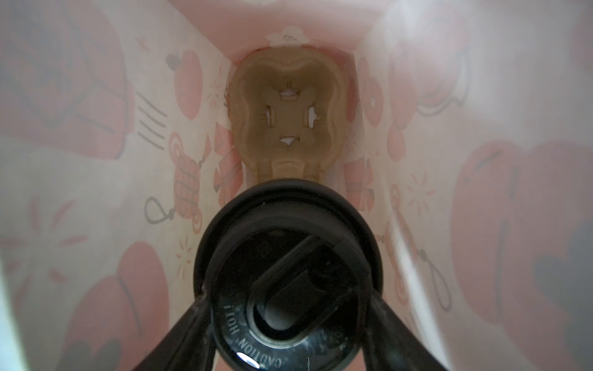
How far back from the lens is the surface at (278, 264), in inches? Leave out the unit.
3.2
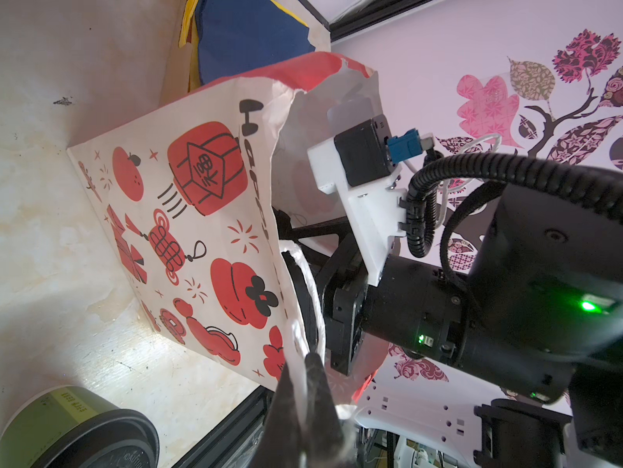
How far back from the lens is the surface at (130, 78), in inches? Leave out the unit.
10.9
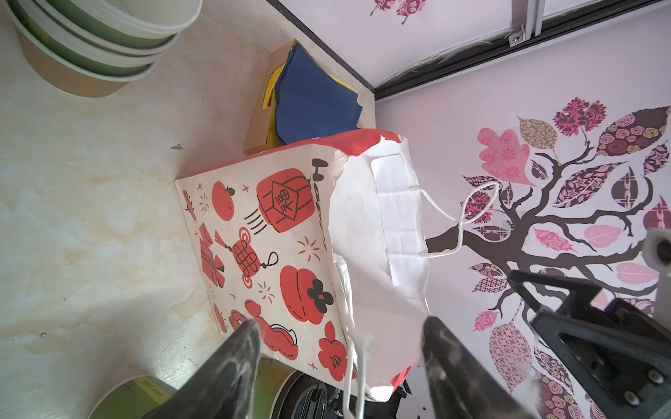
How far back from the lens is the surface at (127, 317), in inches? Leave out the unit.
10.0
